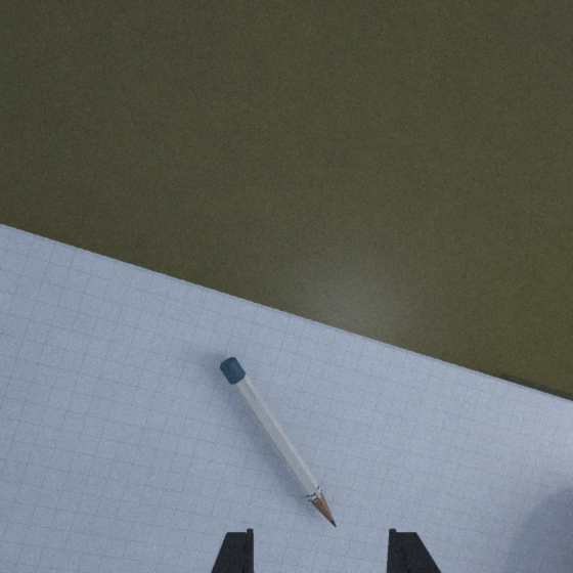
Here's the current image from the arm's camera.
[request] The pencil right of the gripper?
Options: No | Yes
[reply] No
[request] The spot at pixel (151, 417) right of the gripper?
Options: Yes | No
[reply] No
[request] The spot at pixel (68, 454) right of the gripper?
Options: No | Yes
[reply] No
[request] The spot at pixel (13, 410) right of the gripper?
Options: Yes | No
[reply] No
